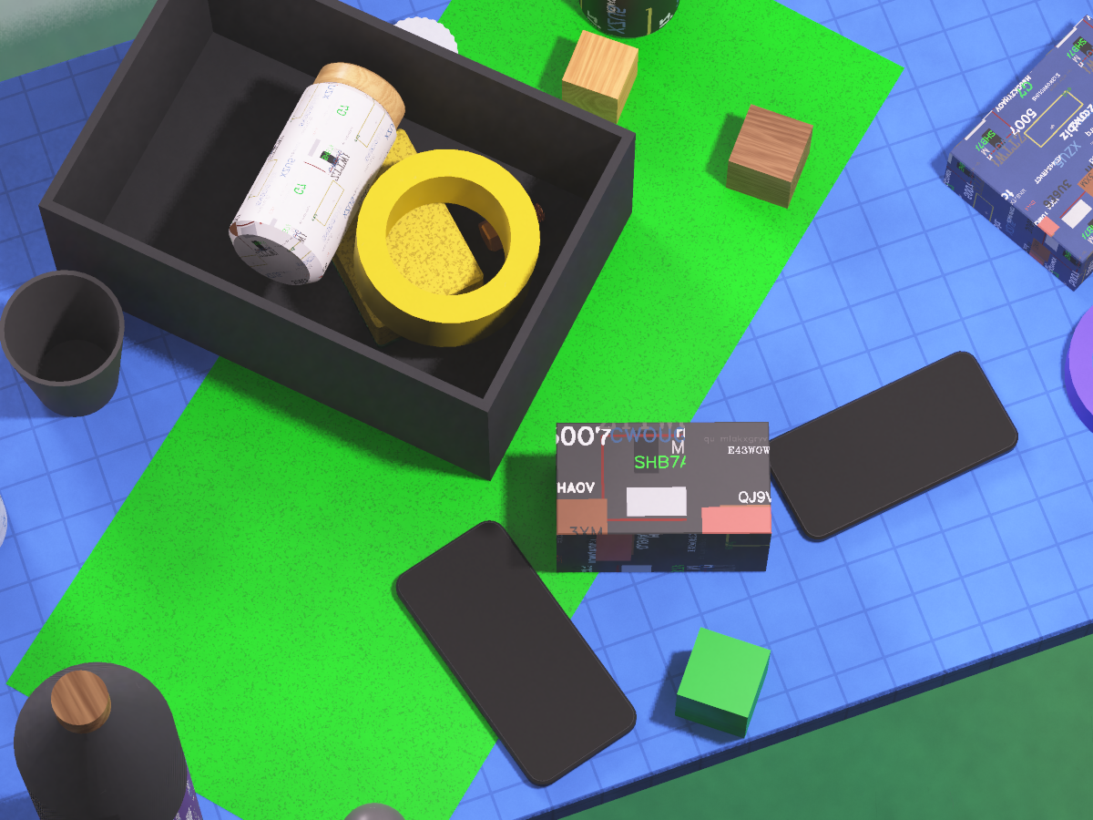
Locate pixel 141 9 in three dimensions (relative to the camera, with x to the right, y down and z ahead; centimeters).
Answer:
(-30.3, -30.0, 314.4)

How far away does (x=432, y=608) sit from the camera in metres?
2.54

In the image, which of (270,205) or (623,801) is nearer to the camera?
(270,205)

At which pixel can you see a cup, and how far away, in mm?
(65, 340), 2600 mm

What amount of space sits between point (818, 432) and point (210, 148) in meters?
0.42

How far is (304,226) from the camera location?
2516 millimetres

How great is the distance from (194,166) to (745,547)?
1.430ft

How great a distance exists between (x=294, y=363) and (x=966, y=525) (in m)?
0.42

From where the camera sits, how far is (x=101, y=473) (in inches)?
101.38

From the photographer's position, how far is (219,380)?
2.60m

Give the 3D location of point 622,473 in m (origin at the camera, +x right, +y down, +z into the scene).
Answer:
(0.045, 0.038, 2.498)

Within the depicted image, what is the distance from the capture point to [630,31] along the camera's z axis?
2665 millimetres

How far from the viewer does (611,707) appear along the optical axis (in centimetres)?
251.3

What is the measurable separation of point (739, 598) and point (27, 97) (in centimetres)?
55.7

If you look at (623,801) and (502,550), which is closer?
(502,550)

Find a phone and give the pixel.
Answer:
(890, 445)

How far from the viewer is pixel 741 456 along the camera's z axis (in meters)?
2.50

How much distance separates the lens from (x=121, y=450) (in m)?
2.58
